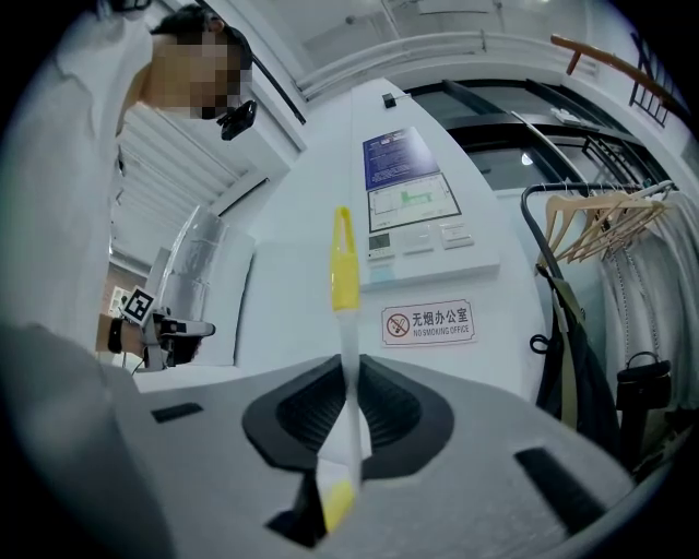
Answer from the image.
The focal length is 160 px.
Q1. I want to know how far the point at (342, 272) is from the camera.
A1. 4.0 inches.

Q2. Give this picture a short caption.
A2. Gripper holding a yellow-tipped object indoors

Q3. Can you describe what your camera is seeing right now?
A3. A gripper holds a thin white and yellow object in front of a white office wall with signs on it, with a person in white on the left and a clothes rack on the right.

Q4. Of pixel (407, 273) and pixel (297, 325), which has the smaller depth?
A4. Pixel (407, 273).

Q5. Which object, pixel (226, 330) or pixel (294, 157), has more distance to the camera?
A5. Pixel (294, 157).

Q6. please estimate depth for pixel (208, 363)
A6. 20.5 inches.

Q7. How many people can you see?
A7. One person

